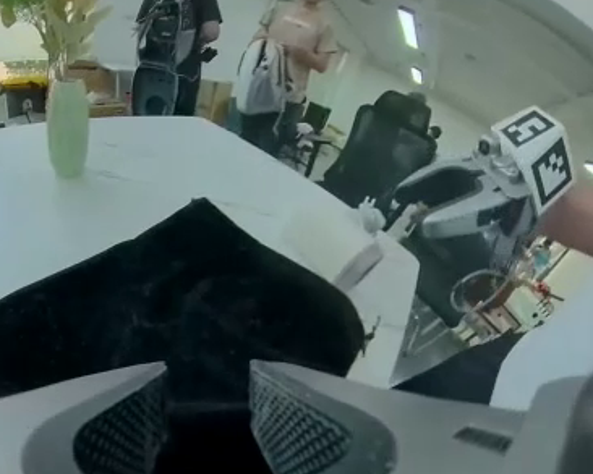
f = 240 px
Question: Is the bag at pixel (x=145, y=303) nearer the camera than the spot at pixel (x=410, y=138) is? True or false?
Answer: true

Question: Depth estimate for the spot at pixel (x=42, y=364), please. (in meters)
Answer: 0.087 m

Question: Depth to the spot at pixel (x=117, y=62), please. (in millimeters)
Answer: 1596 mm

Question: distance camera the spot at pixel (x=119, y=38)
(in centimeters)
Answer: 148.7 cm

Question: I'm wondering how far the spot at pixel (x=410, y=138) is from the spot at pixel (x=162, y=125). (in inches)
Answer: 55.0 in

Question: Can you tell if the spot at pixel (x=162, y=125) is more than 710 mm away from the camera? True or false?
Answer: false

